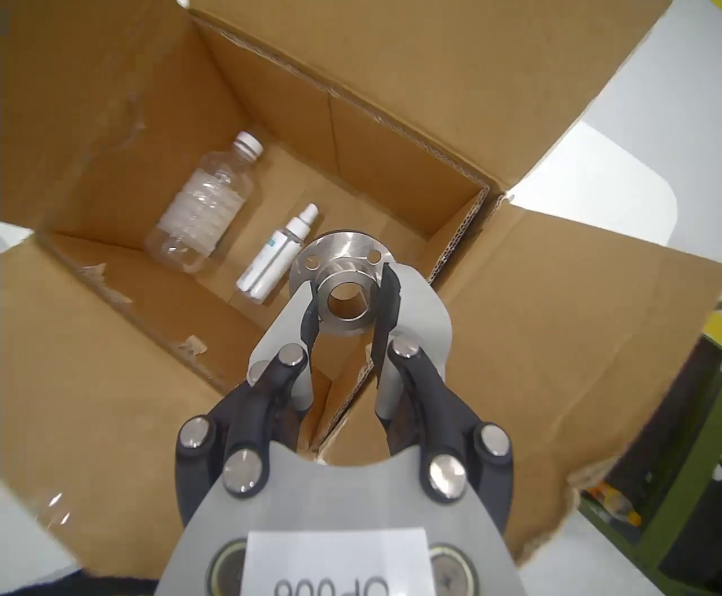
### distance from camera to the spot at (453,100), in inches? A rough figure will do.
~7 inches.

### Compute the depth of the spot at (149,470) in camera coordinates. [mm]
~163 millimetres.

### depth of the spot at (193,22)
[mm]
~217 millimetres.

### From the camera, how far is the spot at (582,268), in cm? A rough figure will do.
~14 centimetres.

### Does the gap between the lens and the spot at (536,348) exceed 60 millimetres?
Yes.

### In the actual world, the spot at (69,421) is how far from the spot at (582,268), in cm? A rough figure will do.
~33 centimetres.

